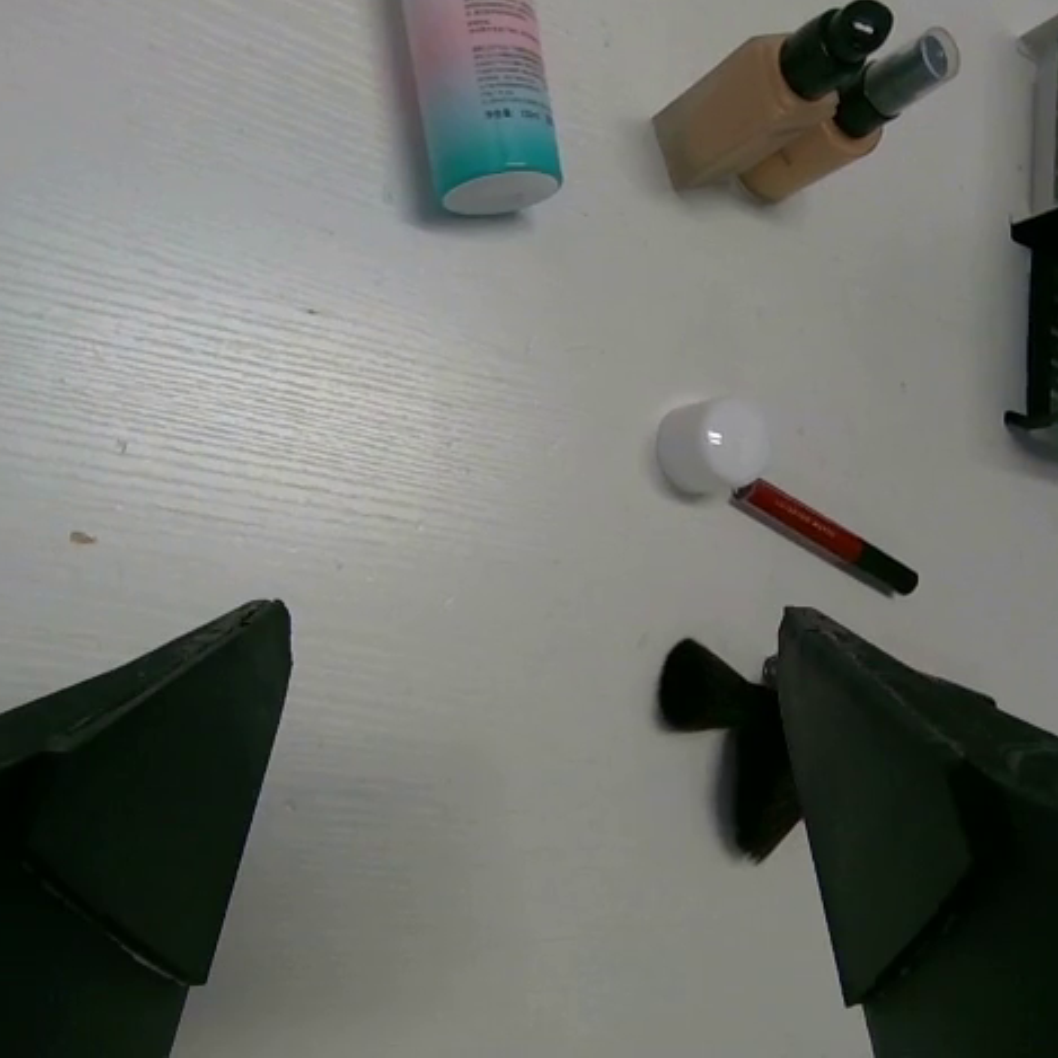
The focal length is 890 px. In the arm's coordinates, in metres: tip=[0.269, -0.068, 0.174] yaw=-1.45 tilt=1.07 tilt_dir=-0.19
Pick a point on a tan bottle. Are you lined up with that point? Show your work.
Tan bottle: pixel (770, 89)
Where the gripper would land if it went straight down: (306, 620)
Gap right in the picture: about 0.136 m
Gap up in the picture: about 0.185 m
Picture right, in the arm's axes = (cos(yaw), sin(yaw)) = (cos(-1.45), sin(-1.45)) = (0.121, -0.993)
Picture up, in the arm's axes = (-sin(yaw), cos(yaw)) = (0.993, 0.121)
Move = gap right * picture right + gap up * picture up = 0.136 * (0.121, -0.993) + 0.185 * (0.993, 0.121) = (0.200, -0.113) m
Goal = tip + move = (0.269, -0.068) + (0.200, -0.113) = (0.469, -0.181) m
Distance to move = sqrt(0.200^2 + (-0.113)^2) = 0.230 m
Lined up (within 0.02 m)? 0.230 >= 0.02, so no
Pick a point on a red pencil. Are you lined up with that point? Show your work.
Red pencil: pixel (761, 499)
Where the gripper would land if it went straight down: (306, 620)
Gap right in the picture: about 0.181 m
Gap up in the picture: about 0.051 m
Picture right, in the arm's axes = (cos(yaw), sin(yaw)) = (cos(-1.45), sin(-1.45)) = (0.121, -0.993)
Picture up, in the arm's axes = (-sin(yaw), cos(yaw)) = (0.993, 0.121)
Move = gap right * picture right + gap up * picture up = 0.181 * (0.121, -0.993) + 0.051 * (0.993, 0.121) = (0.073, -0.174) m
Goal = tip + move = (0.269, -0.068) + (0.073, -0.174) = (0.342, -0.242) m
Distance to move = sqrt(0.073^2 + (-0.174)^2) = 0.189 m
Lined up (within 0.02 m)? 0.189 >= 0.02, so no
